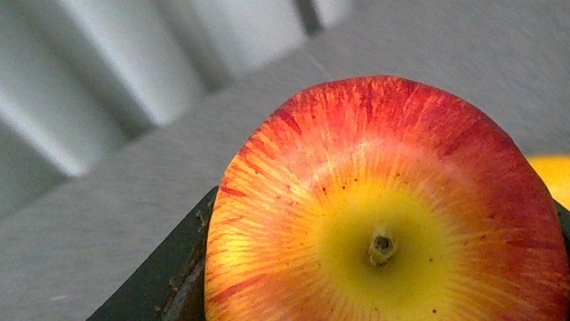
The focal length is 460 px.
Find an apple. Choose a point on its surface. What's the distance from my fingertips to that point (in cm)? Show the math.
Where the fingertips would meet: pixel (362, 192), depth ≈ 10.2 cm
Apple: pixel (385, 230), depth ≈ 7.2 cm
Forward = object depth − fingertip depth = 7.2 − 10.2 = -3.0 cm
Right of the fingertips ≈ 0.1 cm
Down from the fingertips ≈ 0.0 cm
Straight-line distance = √(forward² + right² + down²) = √((-3.0)² + 0.1² + 0.0²) = 3.0 cm
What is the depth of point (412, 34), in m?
0.38
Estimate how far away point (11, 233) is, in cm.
33.2
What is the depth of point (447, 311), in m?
0.07
